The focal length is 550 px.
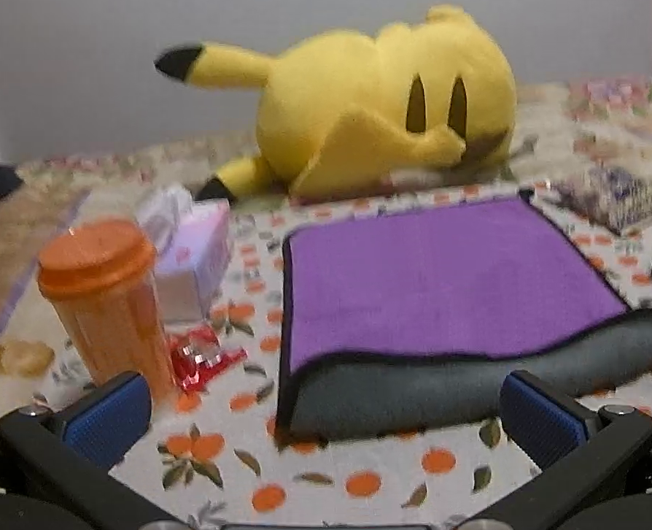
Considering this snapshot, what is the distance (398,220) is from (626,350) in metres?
0.328

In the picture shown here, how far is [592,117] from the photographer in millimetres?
967

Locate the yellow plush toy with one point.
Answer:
[383,103]

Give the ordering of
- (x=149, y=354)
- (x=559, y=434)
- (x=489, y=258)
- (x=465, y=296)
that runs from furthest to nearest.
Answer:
1. (x=489, y=258)
2. (x=465, y=296)
3. (x=149, y=354)
4. (x=559, y=434)

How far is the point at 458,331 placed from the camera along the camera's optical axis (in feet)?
1.391

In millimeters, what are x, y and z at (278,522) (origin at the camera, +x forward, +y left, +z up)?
(290, 28, -149)

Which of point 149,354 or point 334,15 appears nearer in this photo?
point 149,354

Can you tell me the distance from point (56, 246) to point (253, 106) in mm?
1556

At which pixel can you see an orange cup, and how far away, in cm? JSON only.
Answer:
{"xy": [105, 298], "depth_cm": 31.4}

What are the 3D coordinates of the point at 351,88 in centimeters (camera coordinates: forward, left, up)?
(71.6, -3.4, 24.1)

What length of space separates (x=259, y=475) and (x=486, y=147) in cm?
59.1

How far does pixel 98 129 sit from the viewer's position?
1.792m

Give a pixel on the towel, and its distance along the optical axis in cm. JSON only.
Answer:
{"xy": [432, 283], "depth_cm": 49.3}

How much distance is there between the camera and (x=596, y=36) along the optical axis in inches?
67.33

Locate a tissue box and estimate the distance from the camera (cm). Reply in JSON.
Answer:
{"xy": [193, 257], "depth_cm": 48.2}

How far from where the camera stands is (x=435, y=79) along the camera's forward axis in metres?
0.723

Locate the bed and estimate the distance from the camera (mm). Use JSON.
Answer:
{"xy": [651, 123], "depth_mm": 906}

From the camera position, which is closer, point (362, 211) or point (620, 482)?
point (620, 482)

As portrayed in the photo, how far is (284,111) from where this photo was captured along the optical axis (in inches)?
28.56

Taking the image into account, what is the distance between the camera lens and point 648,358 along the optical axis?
1.116 feet

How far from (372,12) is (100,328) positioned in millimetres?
1628

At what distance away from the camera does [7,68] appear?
164.5 cm
